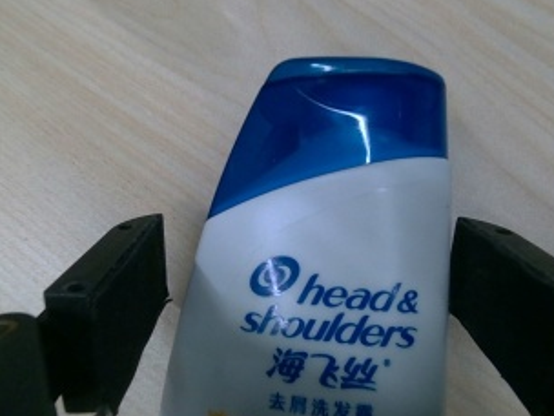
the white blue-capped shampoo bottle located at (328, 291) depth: 7.0 centimeters
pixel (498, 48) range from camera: 12.0 centimeters
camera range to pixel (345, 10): 12.2 centimeters
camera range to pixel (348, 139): 7.7 centimeters
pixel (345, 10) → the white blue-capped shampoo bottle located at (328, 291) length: 9.2 centimeters
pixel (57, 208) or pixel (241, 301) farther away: pixel (57, 208)
